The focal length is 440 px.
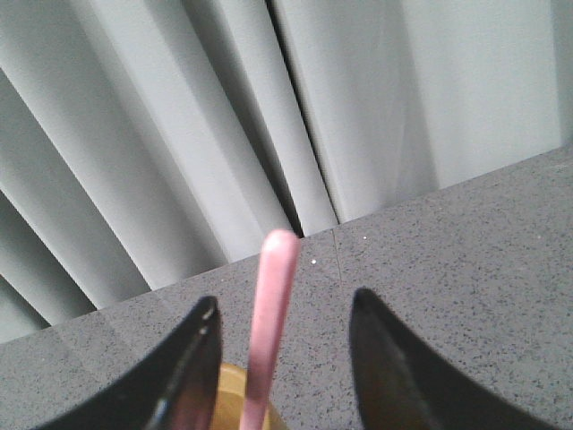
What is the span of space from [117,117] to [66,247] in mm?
170

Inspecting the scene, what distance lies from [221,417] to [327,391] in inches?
5.41

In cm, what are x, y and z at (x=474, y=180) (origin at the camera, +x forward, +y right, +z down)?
(46.3, 20.0, -2.5)

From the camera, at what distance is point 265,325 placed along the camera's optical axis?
0.101 metres

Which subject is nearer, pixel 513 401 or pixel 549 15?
pixel 513 401

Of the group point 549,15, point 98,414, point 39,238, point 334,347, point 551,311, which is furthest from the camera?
point 39,238

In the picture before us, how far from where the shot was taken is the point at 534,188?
41.1 centimetres

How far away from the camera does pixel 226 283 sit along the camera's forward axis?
1.576ft

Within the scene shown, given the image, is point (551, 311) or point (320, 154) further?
point (320, 154)

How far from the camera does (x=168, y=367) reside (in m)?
0.078

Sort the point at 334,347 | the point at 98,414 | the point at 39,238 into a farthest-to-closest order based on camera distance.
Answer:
the point at 39,238 > the point at 334,347 > the point at 98,414

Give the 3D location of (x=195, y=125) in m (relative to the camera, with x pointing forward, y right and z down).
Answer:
(0.433, -0.086, -0.077)

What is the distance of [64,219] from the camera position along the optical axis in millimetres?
507

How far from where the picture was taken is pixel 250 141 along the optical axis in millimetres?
479

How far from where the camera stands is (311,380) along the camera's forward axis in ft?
1.076

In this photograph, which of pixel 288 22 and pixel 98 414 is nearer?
pixel 98 414

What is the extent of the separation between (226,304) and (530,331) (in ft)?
0.889

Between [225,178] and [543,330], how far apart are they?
0.307m

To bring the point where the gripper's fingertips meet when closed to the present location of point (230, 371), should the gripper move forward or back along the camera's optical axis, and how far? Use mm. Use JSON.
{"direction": "forward", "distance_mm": 66}

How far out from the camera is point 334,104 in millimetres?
429

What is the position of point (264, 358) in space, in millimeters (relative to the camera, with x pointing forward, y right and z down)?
(107, -5, 37)

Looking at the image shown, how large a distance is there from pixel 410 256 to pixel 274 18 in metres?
0.251

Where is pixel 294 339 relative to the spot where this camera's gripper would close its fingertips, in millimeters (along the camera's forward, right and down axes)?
(254, 6, 81)

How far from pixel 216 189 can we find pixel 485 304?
28.1 centimetres

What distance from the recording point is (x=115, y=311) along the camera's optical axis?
1.730 ft

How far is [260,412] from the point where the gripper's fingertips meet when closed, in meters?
0.026

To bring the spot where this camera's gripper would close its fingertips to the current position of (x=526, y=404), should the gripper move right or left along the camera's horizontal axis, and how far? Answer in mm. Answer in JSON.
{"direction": "right", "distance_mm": 136}
